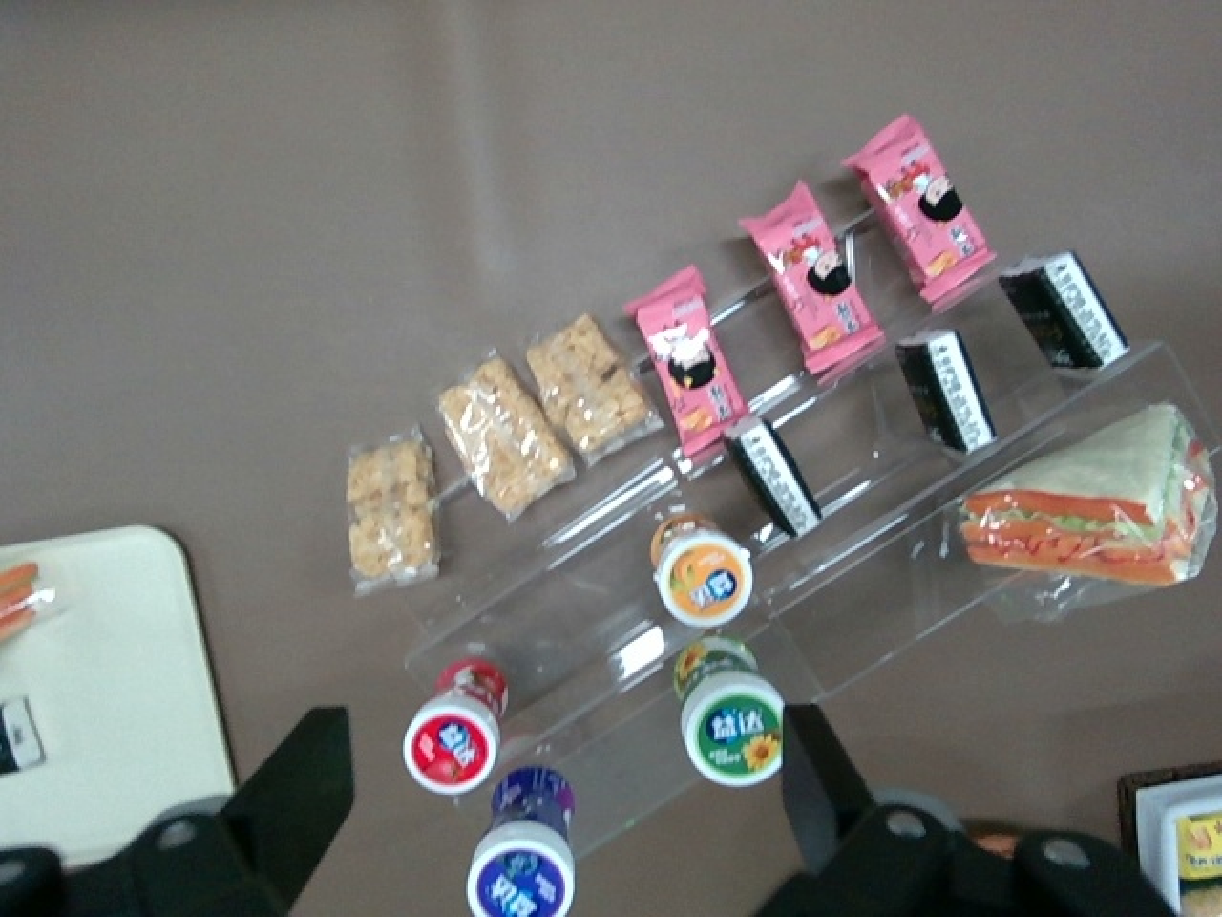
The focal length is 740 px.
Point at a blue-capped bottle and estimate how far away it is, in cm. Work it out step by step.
Pixel: (520, 872)
Opposite edges: (480, 841), (568, 841)
Apparent size = 568 - 480 = 88 px
True size ~ 4.7 cm
Distance from the camera = focal length * true size / apparent size = 740 * 4.7 / 88 = 39.5 cm
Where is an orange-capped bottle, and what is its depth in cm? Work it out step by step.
Pixel: (701, 572)
Opposite edges: (654, 578), (749, 562)
Apparent size = sqrt((749 - 654)**2 + (578 - 562)**2) = 96 px
True size ~ 5.5 cm
Distance from the camera = focal length * true size / apparent size = 740 * 5.5 / 96 = 42.4 cm
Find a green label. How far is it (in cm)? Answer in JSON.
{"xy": [736, 719], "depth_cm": 37.2}
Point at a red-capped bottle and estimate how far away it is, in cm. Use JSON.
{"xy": [451, 740], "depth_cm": 43.3}
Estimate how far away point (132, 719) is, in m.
0.598
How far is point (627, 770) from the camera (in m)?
0.613
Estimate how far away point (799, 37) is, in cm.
56.4
